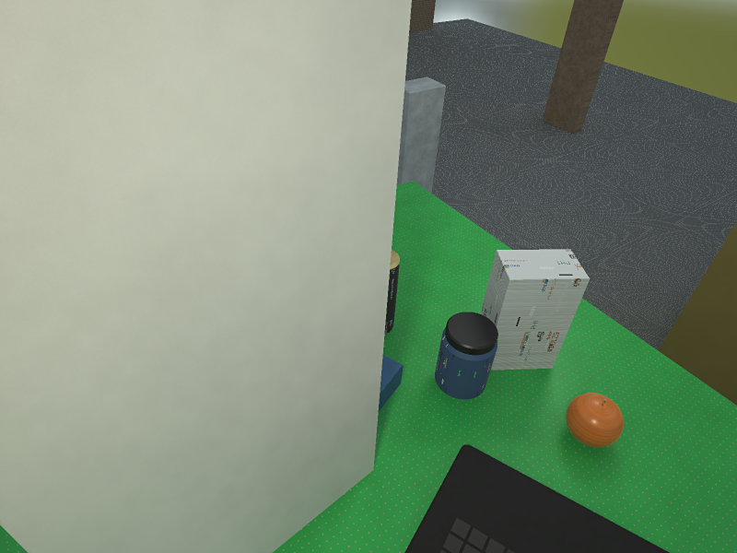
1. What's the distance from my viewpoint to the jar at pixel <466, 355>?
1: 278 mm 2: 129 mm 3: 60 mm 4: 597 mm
4
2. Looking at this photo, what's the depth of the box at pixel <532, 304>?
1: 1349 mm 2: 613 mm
2
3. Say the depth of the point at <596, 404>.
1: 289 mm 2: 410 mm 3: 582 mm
3
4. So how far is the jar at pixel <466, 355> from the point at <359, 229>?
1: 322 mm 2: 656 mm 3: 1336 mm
1
